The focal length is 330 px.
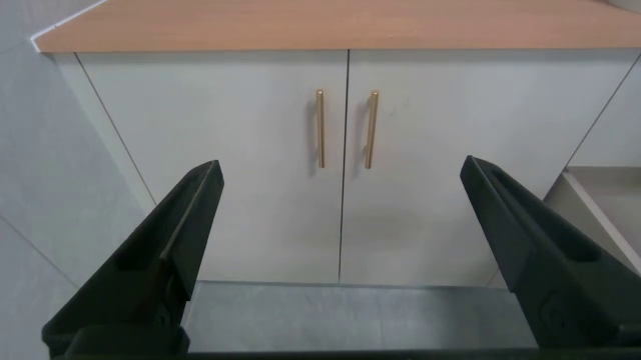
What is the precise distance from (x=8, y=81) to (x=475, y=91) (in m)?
0.622

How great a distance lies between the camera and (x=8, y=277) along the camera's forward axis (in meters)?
0.409

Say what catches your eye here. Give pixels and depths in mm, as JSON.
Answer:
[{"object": "double cabinet doors", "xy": [265, 171], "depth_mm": 594}, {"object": "gold handles", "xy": [321, 127], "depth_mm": 483}]

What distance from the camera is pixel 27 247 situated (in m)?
0.436

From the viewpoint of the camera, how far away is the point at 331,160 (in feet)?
1.869

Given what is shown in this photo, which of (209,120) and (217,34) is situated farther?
(209,120)

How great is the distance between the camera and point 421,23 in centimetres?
45.4

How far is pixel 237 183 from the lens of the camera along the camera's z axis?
62.0 cm

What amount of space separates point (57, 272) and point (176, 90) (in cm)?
32.9

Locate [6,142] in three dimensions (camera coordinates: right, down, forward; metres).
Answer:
(-0.396, -0.053, 0.406)

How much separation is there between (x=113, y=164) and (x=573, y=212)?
0.826 metres

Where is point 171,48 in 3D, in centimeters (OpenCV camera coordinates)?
(-19.6, -18.2, 43.0)

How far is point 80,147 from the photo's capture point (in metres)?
0.518

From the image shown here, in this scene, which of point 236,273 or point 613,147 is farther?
point 236,273

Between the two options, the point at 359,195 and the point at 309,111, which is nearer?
the point at 309,111

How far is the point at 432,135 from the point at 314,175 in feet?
0.701

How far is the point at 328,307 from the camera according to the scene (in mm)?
938

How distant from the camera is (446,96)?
18.57 inches
